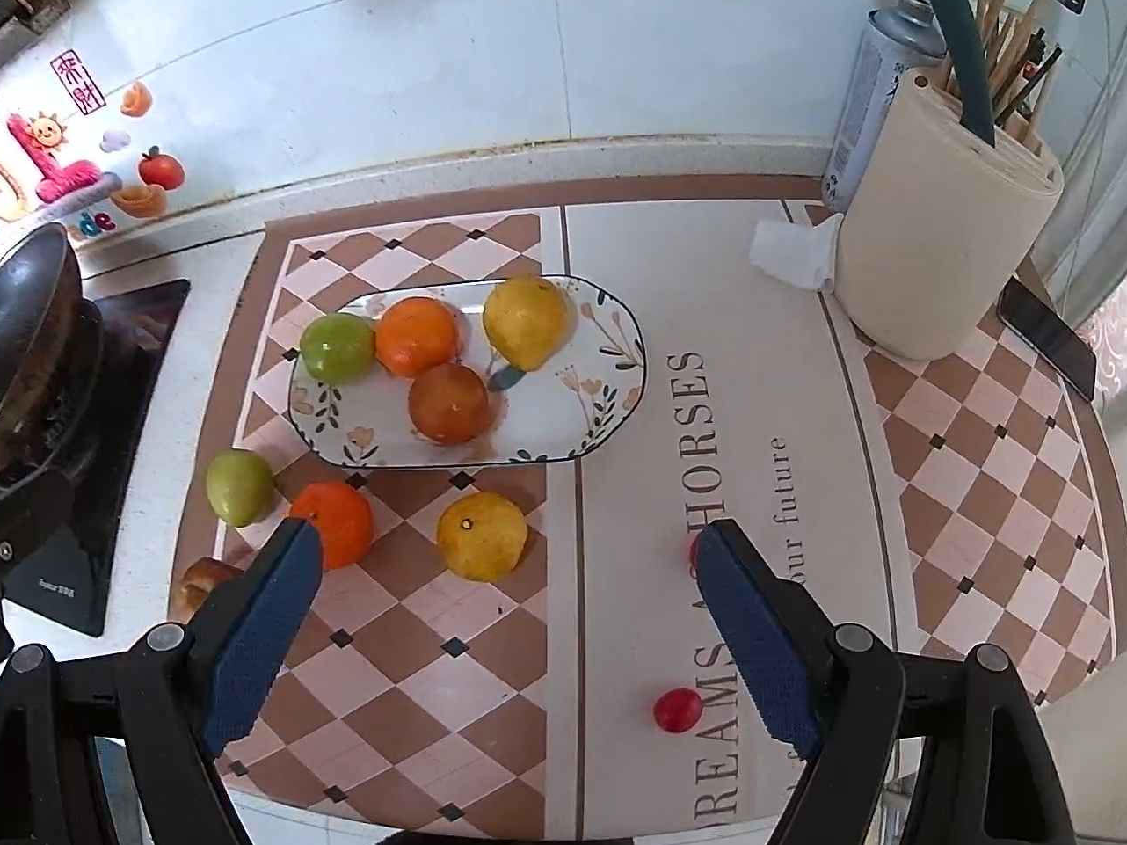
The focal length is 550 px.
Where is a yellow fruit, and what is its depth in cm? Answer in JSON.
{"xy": [482, 535], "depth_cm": 31.2}
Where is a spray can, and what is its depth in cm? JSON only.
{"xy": [875, 89], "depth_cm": 32.7}
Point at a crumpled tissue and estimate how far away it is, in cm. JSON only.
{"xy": [791, 251], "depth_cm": 43.1}
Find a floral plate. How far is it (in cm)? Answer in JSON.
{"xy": [599, 422], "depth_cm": 37.6}
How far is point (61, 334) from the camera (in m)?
0.370
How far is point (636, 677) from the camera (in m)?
0.303
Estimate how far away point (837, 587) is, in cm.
30.5
